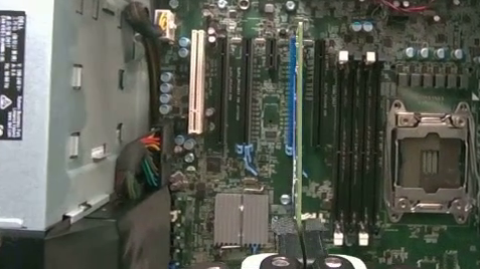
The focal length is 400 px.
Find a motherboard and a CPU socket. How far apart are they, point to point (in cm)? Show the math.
Motherboard: at (347, 113), depth ≈ 33.5 cm
CPU socket: at (431, 161), depth ≈ 33.2 cm
Difference in the image plane ≈ 8.1 cm
Depth difference = 33.5 - 33.2 = 0.3 cm
Total distance = √(difference in the image plane² + depth difference²) = √(8.1² + 0.3²) = 8.1 cm
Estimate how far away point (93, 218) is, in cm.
22.3
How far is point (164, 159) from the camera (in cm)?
31.6
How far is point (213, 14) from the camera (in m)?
0.341
